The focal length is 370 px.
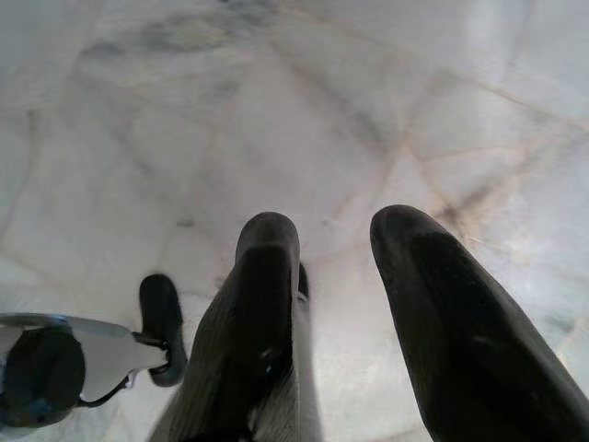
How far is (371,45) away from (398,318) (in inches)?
25.44

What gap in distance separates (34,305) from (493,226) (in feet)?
2.711

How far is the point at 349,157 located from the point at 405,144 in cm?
9.6

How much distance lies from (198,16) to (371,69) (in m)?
0.326

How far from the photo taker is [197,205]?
657mm

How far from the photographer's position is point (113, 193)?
676mm

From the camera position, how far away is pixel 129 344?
469mm

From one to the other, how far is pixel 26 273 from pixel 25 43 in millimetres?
486

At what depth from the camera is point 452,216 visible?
61.8 cm

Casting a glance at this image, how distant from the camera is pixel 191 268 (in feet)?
2.143

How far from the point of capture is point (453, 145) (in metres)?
0.620

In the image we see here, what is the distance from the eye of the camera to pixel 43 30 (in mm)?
785

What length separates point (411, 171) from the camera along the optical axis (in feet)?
2.051

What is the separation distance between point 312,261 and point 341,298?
0.080m

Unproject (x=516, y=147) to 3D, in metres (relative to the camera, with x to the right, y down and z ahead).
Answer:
(0.365, -0.113, 0.612)

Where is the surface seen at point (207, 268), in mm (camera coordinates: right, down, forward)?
(-152, 91, 650)

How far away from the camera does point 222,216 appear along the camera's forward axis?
65.1cm

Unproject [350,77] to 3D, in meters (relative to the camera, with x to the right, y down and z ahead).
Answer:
(0.095, -0.237, 0.639)
